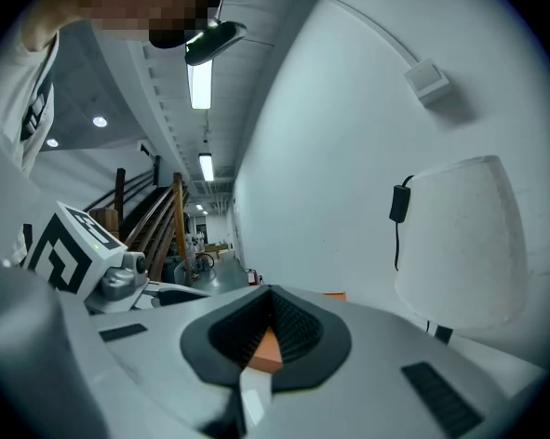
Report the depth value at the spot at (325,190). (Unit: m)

0.556 m

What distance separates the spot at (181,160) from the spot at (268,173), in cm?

191.5 cm

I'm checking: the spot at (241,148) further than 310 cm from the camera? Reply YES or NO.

NO

